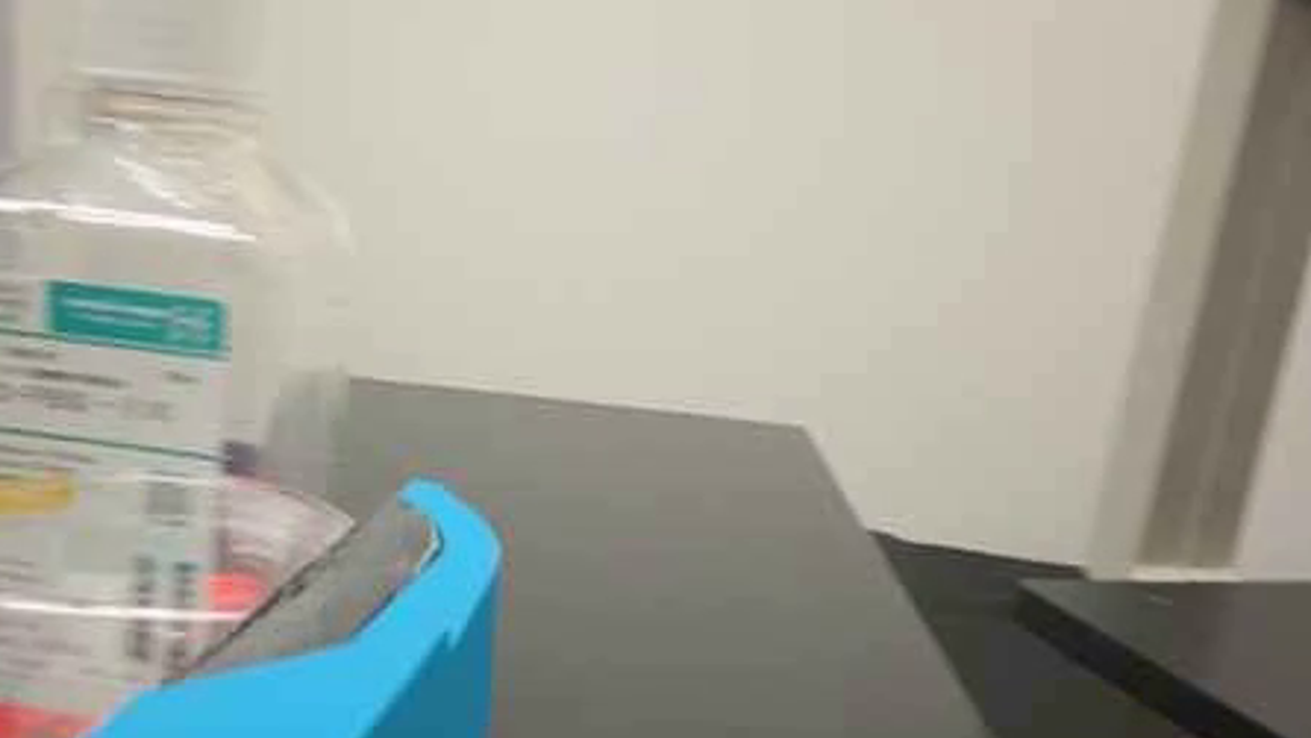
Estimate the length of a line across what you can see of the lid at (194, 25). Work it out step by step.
Physical size ≈ 3.5 cm
Endpoints: (80, 15), (259, 31)
Apparent size = √((259 − 80)² + (31 − 15)²) = 180 px
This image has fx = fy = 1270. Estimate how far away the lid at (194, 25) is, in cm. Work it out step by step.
Distance = focal length × physical size / apparent size = 1270 × 3.5 / 180 = 24.7 cm
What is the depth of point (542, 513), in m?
0.473
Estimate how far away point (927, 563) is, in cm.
101.8
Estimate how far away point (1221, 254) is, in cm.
39.6
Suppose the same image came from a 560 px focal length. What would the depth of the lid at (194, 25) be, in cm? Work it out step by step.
Distance = focal length × physical size / apparent size = 560 × 3.5 / 180 = 10.9 cm
